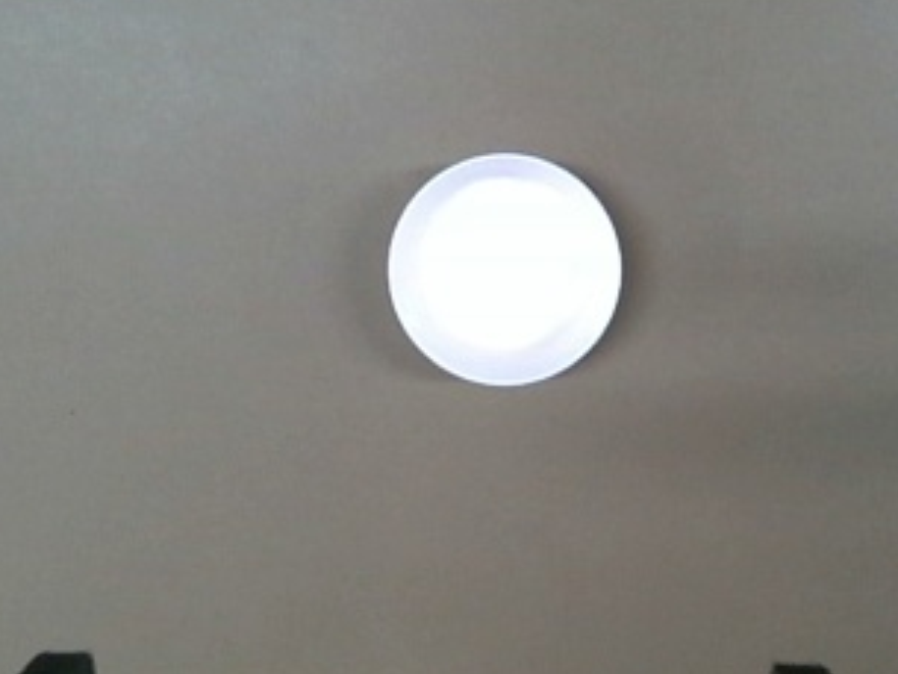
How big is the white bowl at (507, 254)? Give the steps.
Actual size ≈ 12.1 cm
Edges: (504, 154), (504, 384)
Apparent size = 384 - 154 = 230 px
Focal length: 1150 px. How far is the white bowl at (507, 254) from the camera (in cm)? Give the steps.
Distance = focal length · actual size / apparent size = 1150 · 12.1 / 230 = 60.5 cm
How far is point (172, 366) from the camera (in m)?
0.63
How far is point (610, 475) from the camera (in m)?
0.63
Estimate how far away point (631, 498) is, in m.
0.63
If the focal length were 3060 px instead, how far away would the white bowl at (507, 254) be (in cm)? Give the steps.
Distance = focal length · actual size / apparent size = 3060 · 12.1 / 230 = 161.0 cm
